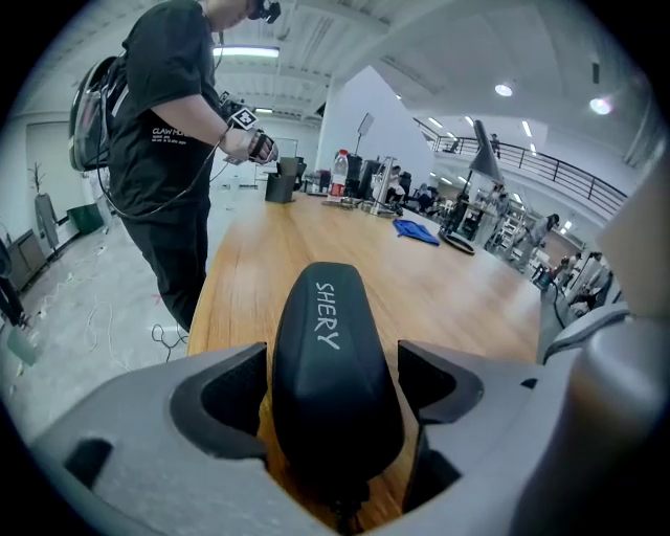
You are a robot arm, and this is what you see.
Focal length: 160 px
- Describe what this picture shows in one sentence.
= A wide-angle view from a gripper shows a black object marked "SHERY" between its jaws over a wooden table, with a person in black wearing a backpack standing at the left and a busy, bright workspace in the background.
- What's the depth of the surface at 415,232 in this frame (m)? Digits only.
= 0.465
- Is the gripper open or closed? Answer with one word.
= Open
- Distance of the case at pixel 335,356 relative to the surface at 401,179 (m)? Digits only.
= 4.755
- Of the case at pixel 335,356 and the surface at 401,179, which has the smaller depth?
= case at pixel 335,356
- Give me the range from the camera to the surface at 396,349. Answer in m. Digits only.
= 0.136
